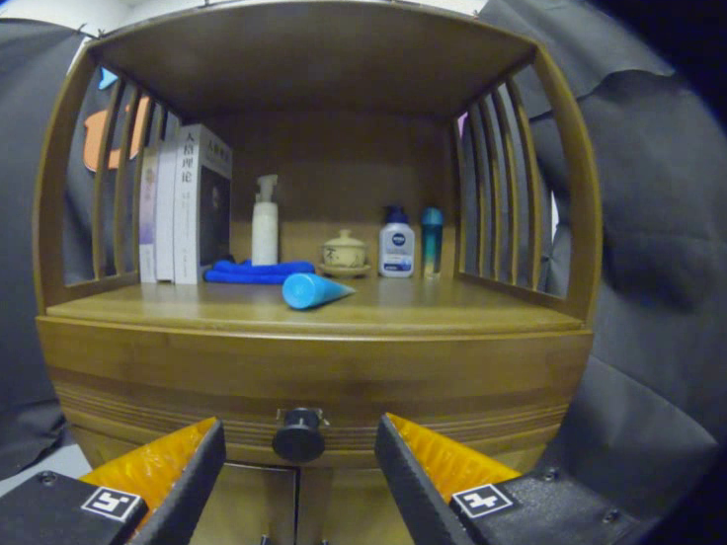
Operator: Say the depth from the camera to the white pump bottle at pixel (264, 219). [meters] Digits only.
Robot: 0.554
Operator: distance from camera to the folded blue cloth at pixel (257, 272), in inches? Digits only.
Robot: 19.9
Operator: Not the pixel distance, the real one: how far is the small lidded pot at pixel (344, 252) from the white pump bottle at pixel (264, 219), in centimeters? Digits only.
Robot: 16.1
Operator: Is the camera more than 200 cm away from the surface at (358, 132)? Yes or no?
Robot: No.
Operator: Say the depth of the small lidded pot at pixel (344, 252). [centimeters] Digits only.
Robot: 57.8
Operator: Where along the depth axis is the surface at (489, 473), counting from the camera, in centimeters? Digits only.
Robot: 8.4
